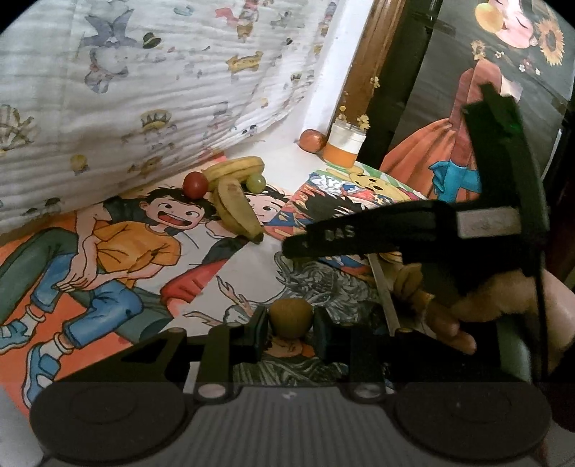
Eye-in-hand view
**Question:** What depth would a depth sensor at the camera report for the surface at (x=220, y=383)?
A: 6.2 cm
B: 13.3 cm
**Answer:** A

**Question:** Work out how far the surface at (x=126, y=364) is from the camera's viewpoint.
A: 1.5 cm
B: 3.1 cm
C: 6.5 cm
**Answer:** C

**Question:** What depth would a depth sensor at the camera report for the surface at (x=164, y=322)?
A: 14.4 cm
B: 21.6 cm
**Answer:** A

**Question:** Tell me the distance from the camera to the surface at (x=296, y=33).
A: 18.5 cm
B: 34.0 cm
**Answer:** B

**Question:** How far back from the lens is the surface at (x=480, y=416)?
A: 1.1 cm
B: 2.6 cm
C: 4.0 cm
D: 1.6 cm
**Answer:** C

